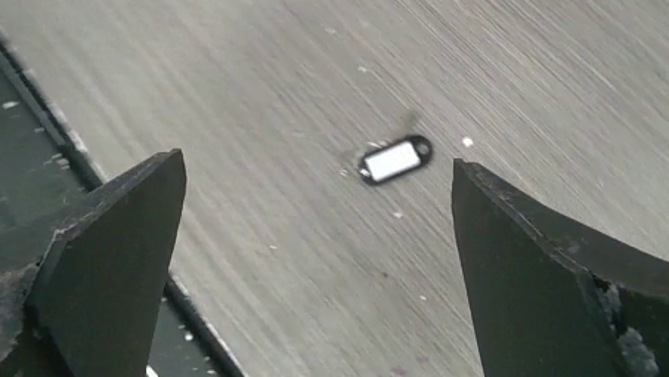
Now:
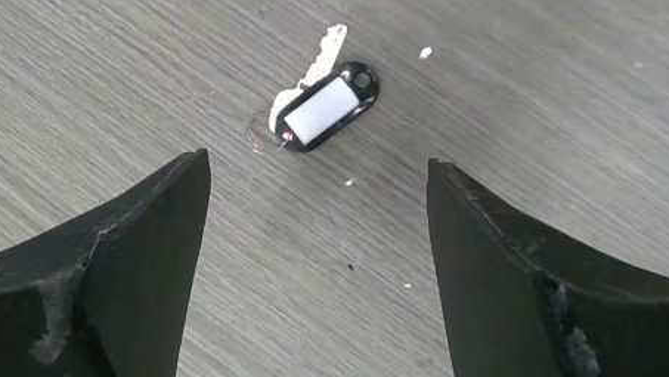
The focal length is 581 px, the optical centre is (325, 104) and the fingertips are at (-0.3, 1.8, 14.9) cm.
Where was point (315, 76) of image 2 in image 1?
[392, 138]
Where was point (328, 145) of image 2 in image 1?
[389, 185]
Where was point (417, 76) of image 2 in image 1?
[458, 155]
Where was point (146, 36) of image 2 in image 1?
[285, 85]
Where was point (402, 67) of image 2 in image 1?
[450, 147]
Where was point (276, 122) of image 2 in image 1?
[359, 161]
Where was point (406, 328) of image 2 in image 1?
[415, 330]
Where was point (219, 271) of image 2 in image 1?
[288, 256]
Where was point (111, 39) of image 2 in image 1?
[260, 81]
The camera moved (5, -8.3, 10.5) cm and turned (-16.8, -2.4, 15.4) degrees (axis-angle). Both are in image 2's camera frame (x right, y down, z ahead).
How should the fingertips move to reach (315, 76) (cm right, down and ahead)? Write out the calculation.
Match in image 1: (392, 138)
Lens distortion: small
With the camera's turn undone = (392, 138) rotated by (16.8, 2.4, -15.4) degrees = (403, -57)
Parallax in y = -57 - 76 = -133 px
Pixels from centre = -57 - 104 = -161 px
Depth = (focal length × move down - pixels from centre × move ahead) / parallax = (581 × (-8.3) - (-161) × 10.5) / (-133) = (-4822.3 - (-1690.5)) / (-133) = -3131.8 / (-133) = 23.5 cm
Right of the camera = (x - centre x) × depth / focal length = (315 - 325) × 23.5 / 581 = -0.4 cm
Down from the camera = (y - centre y) × depth / focal length = (76 - 104) × 23.5 / 581 = -1.1 cm
From the fingertips = (right, down, depth) - fingertips = (-0.4, -1.1, 23.5) - (-0.3, 1.8, 14.9) = (-0.1, -2.9, 8.6) cm
Between the fingers? no
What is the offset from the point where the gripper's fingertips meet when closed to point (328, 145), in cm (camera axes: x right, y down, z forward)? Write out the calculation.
Match in image 1: (389, 185)
Lens distortion: small
With the camera's turn undone = (389, 185) rotated by (16.8, 2.4, -15.4) degrees = (411, -8)
Parallax in y = -8 - 145 = -153 px
Pixels from centre = -8 - 104 = -112 px
Depth = (focal length × move down - pixels from centre × move ahead) / parallax = (581 × (-8.3) - (-112) × 10.5) / (-153) = (-4822.3 - (-1176)) / (-153) = -3646.3 / (-153) = 23.8 cm
Right of the camera = (x - centre x) × depth / focal length = (328 - 325) × 23.8 / 581 = 0.1 cm
Down from the camera = (y - centre y) × depth / focal length = (145 - 104) × 23.8 / 581 = 1.7 cm
From the fingertips = (right, down, depth) - fingertips = (0.1, 1.7, 23.8) - (-0.3, 1.8, 14.9) = (0.4, -0.1, 8.9) cm
Between the fingers? no
